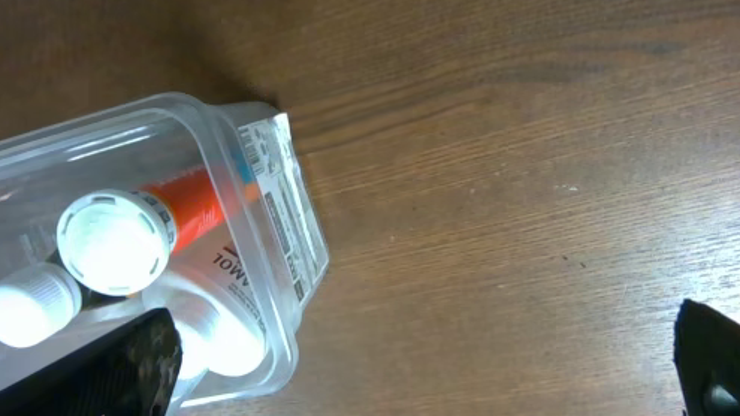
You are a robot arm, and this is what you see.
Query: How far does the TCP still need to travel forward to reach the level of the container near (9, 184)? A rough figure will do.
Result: About 8 in, forward only.
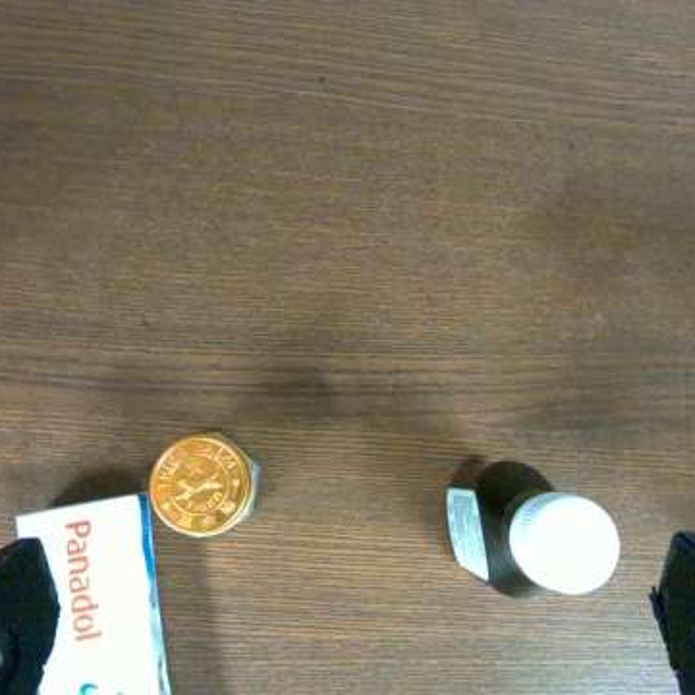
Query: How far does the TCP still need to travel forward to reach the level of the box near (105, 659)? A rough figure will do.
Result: About 4 in, forward only.
